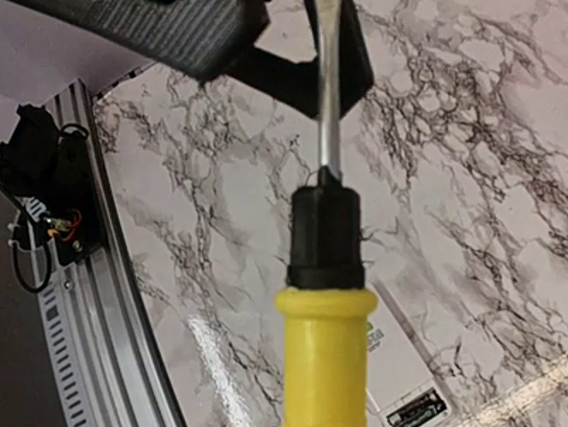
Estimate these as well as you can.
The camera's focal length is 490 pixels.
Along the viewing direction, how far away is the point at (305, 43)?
Approximately 58.9 centimeters.
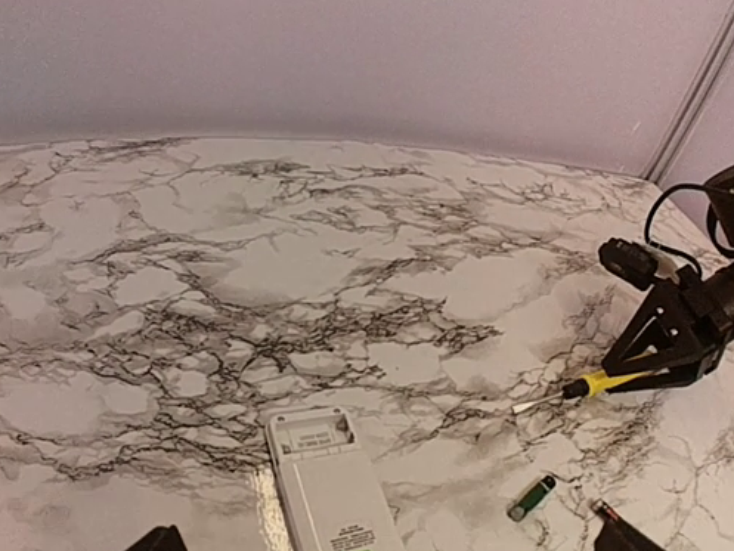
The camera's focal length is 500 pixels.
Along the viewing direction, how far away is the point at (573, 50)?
Approximately 63.9 centimeters.
